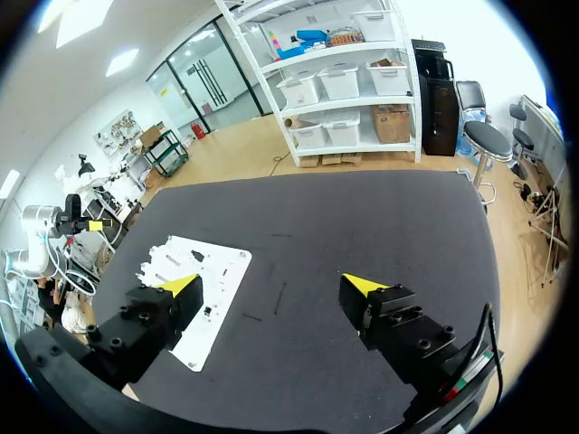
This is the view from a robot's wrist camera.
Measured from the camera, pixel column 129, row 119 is 2.593 metres away.
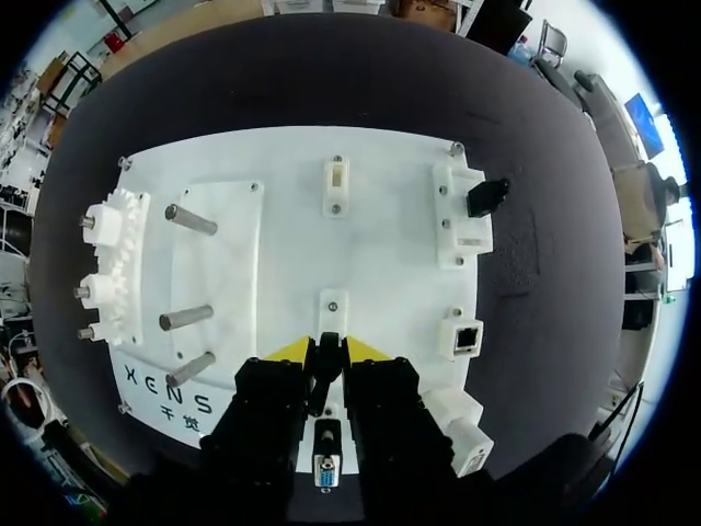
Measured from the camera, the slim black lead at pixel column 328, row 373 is 0.098 metres away.
